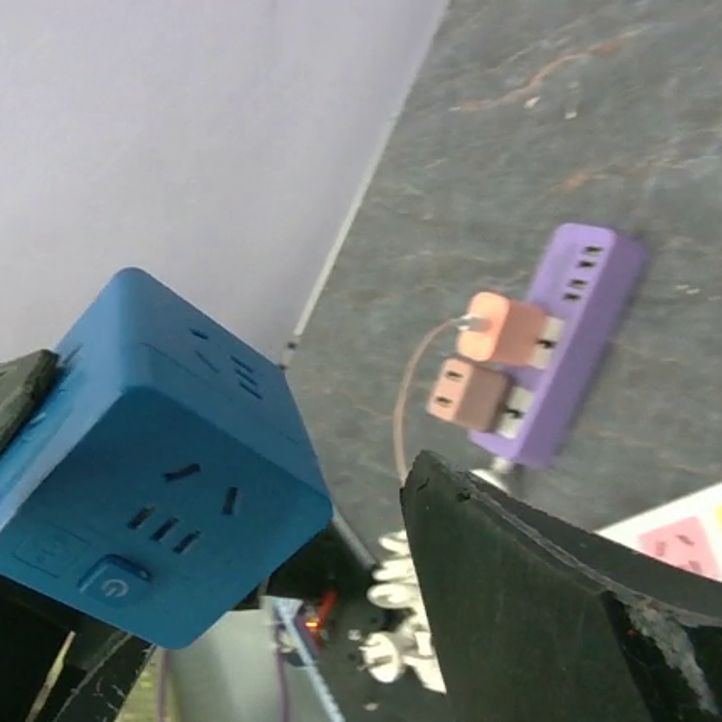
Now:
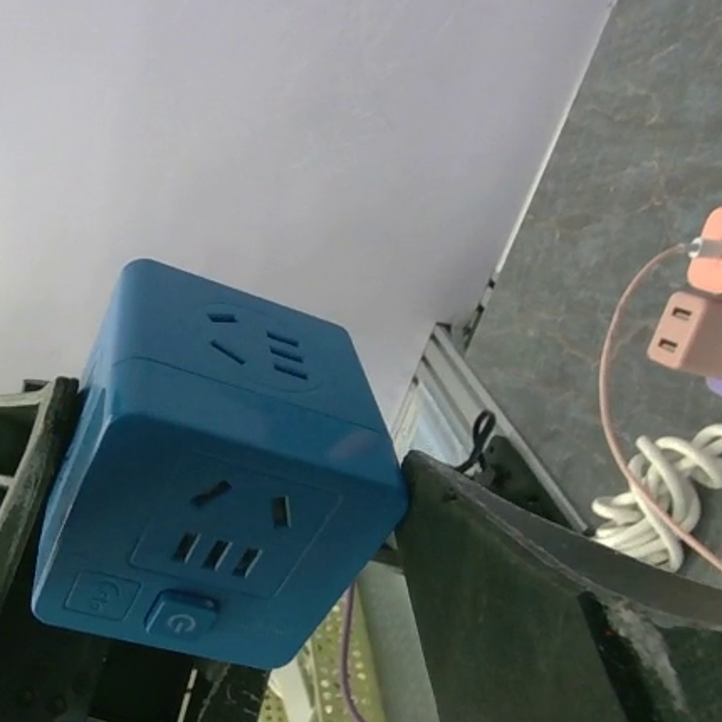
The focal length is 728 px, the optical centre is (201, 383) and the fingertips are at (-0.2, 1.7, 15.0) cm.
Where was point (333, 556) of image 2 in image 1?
[257, 551]
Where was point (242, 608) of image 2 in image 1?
[168, 585]
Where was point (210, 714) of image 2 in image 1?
[76, 703]
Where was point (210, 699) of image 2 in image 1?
[80, 688]
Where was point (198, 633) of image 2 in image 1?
[125, 601]
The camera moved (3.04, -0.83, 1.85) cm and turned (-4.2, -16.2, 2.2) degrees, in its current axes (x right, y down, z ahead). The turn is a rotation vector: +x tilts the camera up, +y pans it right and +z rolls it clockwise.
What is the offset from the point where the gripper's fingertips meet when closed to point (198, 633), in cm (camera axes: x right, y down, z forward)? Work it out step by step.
In image 1: (125, 601)
Lens distortion: small
Corrected for the turn = (125, 601) rotated by (4.2, 16.2, -2.2) degrees = (339, 545)
Shift in x = 339 − 198 = 141 px
Pixels from centre = 339 − 201 = 138 px
Depth = (focal length × move right − pixels from centre × move ahead) ÷ shift = (728 × 3.04 − 138 × 1.85) ÷ 141 = (2213.12 − 255.3) ÷ 141 = 1957.82 ÷ 141 = 13.9 cm
Right of the camera = (x − centre x) × depth ÷ focal length = (198 − 201) × 13.9 ÷ 728 = -0.1 cm
Down from the camera = (y − centre y) × depth ÷ focal length = (633 − 383) × 13.9 ÷ 728 = 4.8 cm
Offset = (right, down, depth) − fingertips = (-0.1, 4.8, 13.9) − (-0.2, 1.7, 15.0) = (0.1, 3.1, -1.1) cm
Between the fingers? maybe
